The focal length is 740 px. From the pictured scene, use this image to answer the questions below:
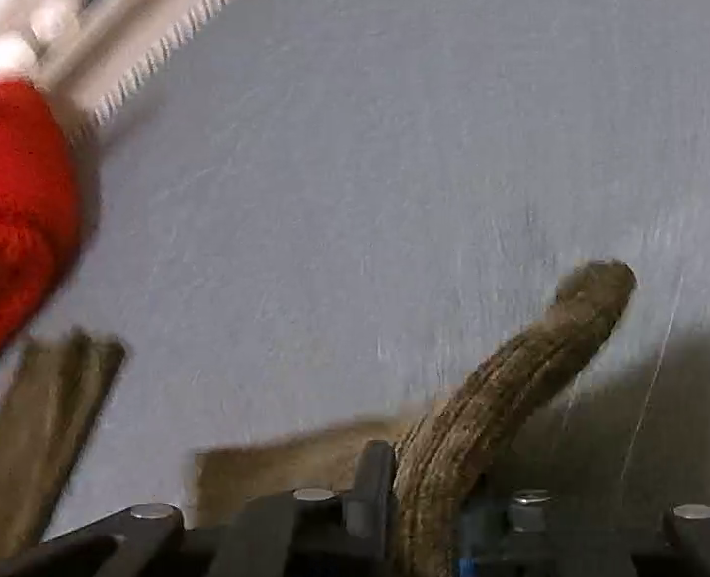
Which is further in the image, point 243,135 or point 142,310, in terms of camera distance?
point 243,135

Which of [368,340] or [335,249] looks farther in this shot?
[335,249]

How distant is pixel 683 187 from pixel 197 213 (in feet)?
1.468

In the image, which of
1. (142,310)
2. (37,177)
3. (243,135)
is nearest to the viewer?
(142,310)

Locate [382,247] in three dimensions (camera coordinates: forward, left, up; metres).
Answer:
(0.409, -0.015, 0.023)

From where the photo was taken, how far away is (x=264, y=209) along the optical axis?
54.7 centimetres

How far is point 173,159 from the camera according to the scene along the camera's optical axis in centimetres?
79.0

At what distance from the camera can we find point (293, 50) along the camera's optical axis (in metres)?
0.752

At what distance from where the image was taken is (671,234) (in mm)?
275

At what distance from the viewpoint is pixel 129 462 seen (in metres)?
0.453

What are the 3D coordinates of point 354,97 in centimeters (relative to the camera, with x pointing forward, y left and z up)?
(56.9, 0.2, 15.0)

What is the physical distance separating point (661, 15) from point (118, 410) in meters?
0.441

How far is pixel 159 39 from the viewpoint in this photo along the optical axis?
1.230m

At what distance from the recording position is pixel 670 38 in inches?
13.86

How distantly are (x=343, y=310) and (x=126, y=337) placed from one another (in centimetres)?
25.9

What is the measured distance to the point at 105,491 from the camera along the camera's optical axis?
0.452 m

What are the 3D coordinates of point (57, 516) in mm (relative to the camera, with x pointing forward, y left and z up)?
(477, 213, -160)

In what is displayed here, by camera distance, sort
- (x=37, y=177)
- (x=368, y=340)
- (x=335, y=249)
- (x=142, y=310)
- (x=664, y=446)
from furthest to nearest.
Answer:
(x=37, y=177)
(x=142, y=310)
(x=335, y=249)
(x=368, y=340)
(x=664, y=446)

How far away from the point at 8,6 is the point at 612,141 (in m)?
1.212

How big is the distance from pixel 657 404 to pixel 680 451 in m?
0.022

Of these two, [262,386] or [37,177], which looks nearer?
[262,386]

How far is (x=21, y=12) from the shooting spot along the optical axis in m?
1.180

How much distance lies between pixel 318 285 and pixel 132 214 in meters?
0.416
